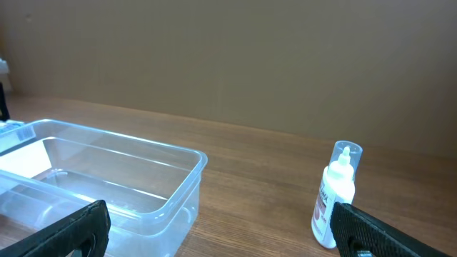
Is the container at pixel x=72, y=164 right of the gripper or left of it? Answer: left
left or right for the bottle at pixel x=337, y=189 Answer: right
Need depth of the container at pixel x=72, y=164 from the camera. Answer: about 16.0 inches
What advance is still needed to bring the fingertips level with the bottle at pixel x=337, y=189? Answer: about 5.6 inches
